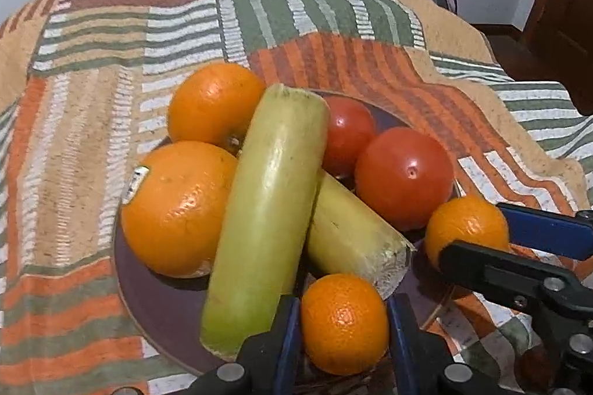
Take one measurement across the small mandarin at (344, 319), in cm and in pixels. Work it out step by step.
Actual span ≈ 3.4 cm
Endpoints: (340, 273), (350, 376)
Span in the image = √((350 − 340)² + (376 − 273)²) = 103 px
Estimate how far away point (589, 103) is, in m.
1.54
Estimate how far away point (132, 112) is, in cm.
23.5
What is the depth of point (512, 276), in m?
0.11
